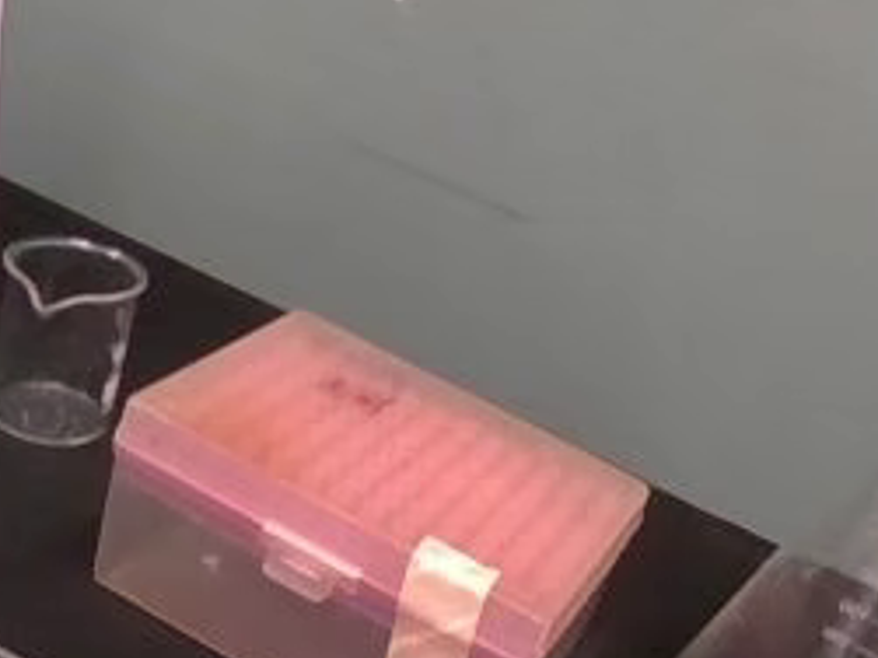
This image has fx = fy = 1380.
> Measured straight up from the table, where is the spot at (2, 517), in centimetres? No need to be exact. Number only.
0
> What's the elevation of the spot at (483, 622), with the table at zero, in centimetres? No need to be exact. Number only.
5
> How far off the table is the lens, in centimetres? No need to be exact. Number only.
24
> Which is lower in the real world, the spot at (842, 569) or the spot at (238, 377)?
spot at (238, 377)
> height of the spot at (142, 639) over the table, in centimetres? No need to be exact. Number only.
0
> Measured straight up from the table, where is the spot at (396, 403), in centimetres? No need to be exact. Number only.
5
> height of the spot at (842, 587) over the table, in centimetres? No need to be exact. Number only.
7
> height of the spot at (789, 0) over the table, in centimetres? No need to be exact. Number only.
12
